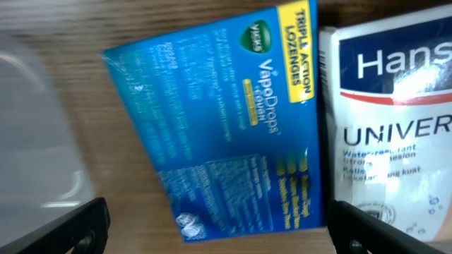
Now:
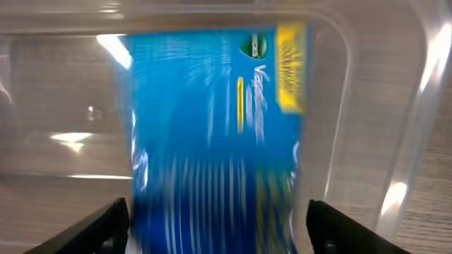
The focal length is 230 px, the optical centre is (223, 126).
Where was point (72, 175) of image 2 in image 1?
out of view
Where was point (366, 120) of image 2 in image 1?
hidden
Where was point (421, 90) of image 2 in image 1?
hidden
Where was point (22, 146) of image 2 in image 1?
out of view
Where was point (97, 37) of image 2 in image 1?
out of view
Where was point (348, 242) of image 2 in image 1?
on the gripper
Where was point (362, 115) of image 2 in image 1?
hidden
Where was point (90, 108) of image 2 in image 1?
out of view
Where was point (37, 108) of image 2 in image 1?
out of view
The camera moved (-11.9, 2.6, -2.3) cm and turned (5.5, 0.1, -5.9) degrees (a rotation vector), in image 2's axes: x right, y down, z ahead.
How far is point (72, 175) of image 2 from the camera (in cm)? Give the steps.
Match in image 1: out of view, so can't triangulate
Depth ≈ 19.4 cm
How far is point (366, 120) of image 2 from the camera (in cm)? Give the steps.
Match in image 1: hidden, so can't triangulate
Depth ≈ 16.1 cm
